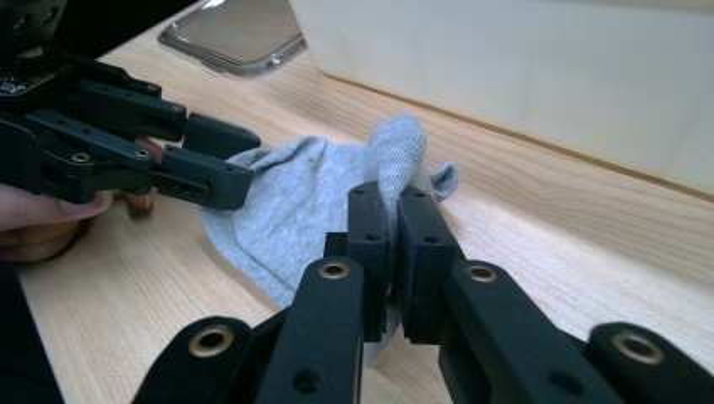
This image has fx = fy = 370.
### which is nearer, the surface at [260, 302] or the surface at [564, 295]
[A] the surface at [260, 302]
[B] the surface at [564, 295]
B

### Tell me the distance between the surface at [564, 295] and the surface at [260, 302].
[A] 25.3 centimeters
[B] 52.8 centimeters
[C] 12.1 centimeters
C

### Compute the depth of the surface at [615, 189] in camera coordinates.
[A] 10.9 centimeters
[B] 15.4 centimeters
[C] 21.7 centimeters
B

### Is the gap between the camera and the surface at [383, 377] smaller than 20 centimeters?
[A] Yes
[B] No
A

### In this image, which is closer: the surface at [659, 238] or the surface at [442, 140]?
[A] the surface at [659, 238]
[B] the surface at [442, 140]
A

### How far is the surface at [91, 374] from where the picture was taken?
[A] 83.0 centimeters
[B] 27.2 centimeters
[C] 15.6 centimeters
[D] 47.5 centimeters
C

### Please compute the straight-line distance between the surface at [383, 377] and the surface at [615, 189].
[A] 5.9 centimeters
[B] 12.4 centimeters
B

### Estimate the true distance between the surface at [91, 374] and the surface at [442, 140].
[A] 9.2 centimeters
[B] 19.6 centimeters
B

